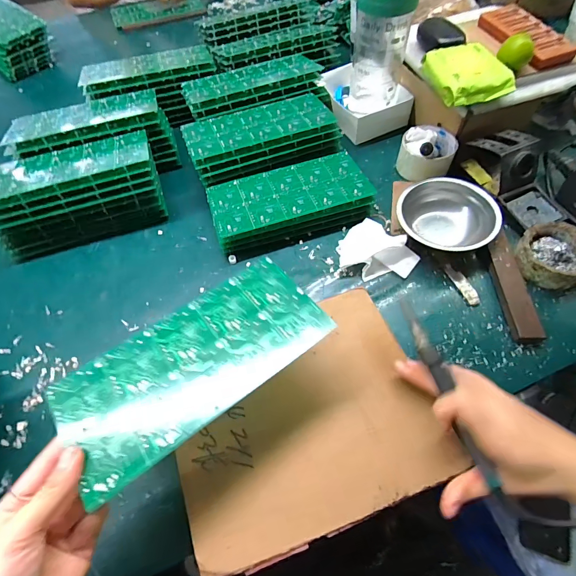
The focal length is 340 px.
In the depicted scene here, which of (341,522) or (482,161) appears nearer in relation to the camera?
(341,522)

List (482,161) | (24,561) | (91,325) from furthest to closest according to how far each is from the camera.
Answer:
(482,161) → (91,325) → (24,561)

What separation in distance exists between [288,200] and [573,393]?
23.58 inches

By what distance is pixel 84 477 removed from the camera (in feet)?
0.787

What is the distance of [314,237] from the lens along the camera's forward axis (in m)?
0.498

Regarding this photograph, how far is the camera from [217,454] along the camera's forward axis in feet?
1.084

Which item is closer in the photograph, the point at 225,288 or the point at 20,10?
the point at 225,288

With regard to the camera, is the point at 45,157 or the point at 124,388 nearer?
the point at 124,388

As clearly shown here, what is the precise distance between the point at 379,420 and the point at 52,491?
0.270 m

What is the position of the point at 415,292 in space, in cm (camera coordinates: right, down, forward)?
(16.5, 0.6, 43.7)

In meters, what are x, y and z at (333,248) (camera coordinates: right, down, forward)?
(0.064, -0.057, 0.478)

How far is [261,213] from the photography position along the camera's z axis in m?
0.467

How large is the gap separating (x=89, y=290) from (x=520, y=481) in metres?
0.517

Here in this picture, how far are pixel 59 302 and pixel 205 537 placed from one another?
345 mm

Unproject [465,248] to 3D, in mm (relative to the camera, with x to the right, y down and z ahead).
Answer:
(231, -52, 436)

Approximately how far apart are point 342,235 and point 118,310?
0.321 metres

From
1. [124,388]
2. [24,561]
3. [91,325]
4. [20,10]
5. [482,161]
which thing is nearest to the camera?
[24,561]

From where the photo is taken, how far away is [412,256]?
468mm

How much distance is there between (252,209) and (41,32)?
73.5 cm

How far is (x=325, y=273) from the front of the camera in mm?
457

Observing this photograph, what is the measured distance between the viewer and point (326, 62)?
0.691m

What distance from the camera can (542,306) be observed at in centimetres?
41.8

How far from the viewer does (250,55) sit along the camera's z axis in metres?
0.628
